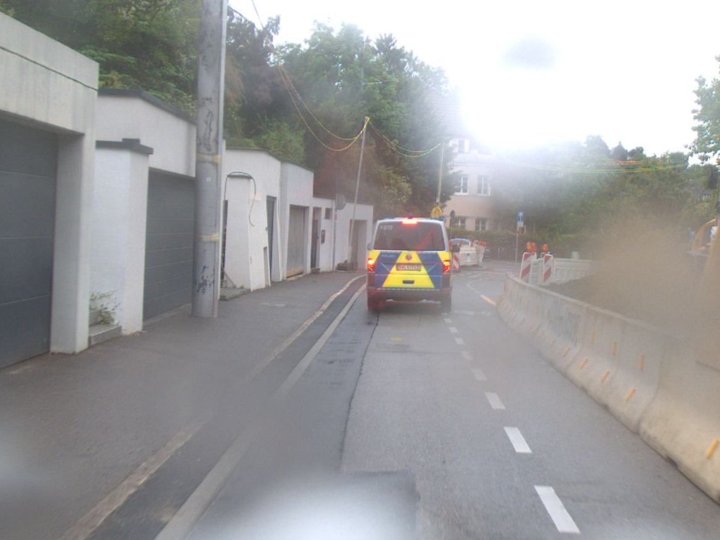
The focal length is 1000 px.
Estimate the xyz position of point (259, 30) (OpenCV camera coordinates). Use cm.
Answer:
(-388, -886, 3910)

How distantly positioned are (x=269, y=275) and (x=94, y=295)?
15.0 meters

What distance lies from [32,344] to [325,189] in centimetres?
3348

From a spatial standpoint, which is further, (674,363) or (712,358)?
(674,363)

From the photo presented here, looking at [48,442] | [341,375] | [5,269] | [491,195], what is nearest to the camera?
[48,442]

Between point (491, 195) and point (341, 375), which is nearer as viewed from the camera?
point (341, 375)

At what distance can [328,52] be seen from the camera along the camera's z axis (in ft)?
160

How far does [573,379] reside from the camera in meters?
11.1

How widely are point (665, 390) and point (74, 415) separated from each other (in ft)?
15.5

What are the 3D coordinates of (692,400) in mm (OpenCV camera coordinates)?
(2483, 935, 7391)

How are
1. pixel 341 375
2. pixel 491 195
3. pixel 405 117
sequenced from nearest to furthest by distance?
pixel 341 375 → pixel 405 117 → pixel 491 195

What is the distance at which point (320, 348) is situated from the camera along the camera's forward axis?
13.5 meters

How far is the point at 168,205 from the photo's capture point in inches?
664

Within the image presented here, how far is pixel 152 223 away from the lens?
15.9m

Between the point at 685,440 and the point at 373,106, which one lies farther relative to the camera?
the point at 373,106

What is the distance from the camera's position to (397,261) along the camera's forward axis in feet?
67.9

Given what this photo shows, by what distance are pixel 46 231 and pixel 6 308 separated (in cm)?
122

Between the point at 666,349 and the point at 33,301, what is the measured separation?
6.38 metres

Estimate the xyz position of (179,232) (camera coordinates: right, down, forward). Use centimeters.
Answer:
(-314, -62, 1775)

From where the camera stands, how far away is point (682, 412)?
7438mm

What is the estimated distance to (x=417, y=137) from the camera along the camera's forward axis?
52697mm

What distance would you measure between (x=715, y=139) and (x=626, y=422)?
3584 cm

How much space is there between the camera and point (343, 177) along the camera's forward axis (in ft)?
138
